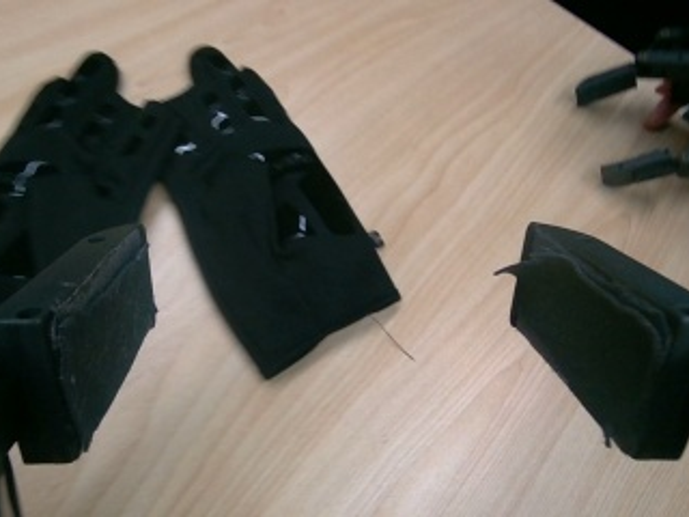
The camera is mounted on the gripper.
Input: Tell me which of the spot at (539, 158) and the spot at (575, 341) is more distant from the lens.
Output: spot at (539, 158)
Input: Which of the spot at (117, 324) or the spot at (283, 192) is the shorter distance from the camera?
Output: spot at (117, 324)
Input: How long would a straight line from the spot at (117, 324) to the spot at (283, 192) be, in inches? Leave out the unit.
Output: 7.9
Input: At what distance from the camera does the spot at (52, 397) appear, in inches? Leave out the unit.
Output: 2.5
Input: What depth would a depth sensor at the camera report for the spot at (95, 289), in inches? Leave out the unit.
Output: 2.9
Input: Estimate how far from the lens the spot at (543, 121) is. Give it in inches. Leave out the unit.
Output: 15.2
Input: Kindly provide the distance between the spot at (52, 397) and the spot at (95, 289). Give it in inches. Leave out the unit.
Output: 0.7
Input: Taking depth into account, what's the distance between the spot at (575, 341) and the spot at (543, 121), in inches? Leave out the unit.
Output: 13.6
